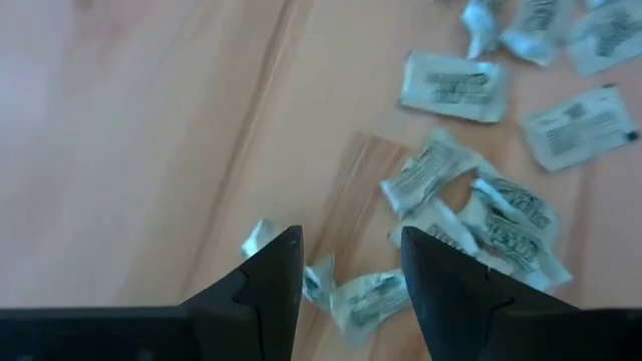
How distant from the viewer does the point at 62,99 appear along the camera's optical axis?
0.574 feet

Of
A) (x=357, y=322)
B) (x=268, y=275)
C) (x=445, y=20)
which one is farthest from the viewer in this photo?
(x=445, y=20)

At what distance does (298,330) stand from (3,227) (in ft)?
0.52

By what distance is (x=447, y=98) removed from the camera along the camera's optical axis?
0.18 meters

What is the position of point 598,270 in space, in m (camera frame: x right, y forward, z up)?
(0.146, 0.171, -0.046)

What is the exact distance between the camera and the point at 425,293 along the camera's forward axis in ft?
0.28

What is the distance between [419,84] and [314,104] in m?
0.06

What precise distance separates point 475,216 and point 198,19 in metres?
0.19

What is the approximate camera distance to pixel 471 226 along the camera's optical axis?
167 mm

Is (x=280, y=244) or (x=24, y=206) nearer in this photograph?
(x=280, y=244)

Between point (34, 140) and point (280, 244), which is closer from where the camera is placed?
point (280, 244)

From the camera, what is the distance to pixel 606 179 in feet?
0.58

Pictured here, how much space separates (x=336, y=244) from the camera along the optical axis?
16.8 centimetres

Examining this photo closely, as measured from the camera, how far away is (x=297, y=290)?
0.09 metres

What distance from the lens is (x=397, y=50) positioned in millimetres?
185

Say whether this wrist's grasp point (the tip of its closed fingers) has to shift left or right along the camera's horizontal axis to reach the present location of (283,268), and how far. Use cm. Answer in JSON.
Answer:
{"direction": "left", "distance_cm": 1.9}

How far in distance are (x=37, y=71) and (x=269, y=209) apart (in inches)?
5.88

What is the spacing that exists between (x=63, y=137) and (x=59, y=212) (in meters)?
0.04

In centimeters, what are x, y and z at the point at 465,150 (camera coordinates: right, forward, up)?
(7.8, 17.7, 1.8)

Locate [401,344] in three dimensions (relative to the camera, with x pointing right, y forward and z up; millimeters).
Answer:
(39, 162, -81)

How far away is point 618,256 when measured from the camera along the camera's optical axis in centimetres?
17.2

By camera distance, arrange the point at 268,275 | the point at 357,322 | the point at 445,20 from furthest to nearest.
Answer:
1. the point at 445,20
2. the point at 357,322
3. the point at 268,275

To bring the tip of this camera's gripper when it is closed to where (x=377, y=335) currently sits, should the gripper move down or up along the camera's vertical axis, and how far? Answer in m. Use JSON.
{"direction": "down", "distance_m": 0.057}

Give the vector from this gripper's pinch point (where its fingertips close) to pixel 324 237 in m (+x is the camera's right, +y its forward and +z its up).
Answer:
(-0.010, 0.059, -0.009)

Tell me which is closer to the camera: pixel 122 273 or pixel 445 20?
pixel 122 273

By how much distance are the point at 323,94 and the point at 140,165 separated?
10.5 cm

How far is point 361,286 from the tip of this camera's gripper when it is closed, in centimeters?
5.9
